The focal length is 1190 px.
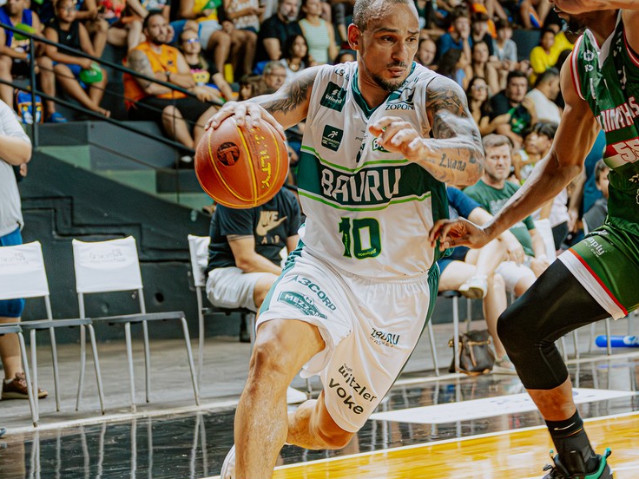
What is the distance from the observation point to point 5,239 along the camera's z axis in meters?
7.64

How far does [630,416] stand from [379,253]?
10.2 ft

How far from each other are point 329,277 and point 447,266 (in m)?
4.42

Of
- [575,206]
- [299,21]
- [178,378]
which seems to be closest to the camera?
[178,378]

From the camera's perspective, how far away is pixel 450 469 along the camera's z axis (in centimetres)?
524

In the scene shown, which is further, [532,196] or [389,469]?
[389,469]

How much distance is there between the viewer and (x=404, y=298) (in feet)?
13.0

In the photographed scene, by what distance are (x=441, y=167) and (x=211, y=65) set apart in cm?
829

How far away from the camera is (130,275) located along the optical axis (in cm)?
783

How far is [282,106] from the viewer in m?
4.09

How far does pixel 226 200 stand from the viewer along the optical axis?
385 centimetres

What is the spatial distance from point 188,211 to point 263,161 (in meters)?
6.92

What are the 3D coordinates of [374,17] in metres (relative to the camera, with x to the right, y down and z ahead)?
(0.18, -0.73, 3.88)

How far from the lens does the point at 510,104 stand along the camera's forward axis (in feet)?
42.3

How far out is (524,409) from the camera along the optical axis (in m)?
6.92

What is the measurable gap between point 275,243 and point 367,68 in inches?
158

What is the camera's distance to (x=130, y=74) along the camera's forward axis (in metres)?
10.6

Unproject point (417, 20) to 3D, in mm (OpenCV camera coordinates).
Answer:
(328, -736, 3976)

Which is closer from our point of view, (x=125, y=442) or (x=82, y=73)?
(x=125, y=442)

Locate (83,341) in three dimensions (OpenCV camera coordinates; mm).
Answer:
(-1499, 649, 7542)

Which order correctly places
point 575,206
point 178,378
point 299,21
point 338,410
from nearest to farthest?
point 338,410 → point 178,378 → point 575,206 → point 299,21

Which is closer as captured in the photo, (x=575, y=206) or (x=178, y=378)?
(x=178, y=378)

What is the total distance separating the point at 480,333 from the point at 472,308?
3.86 metres
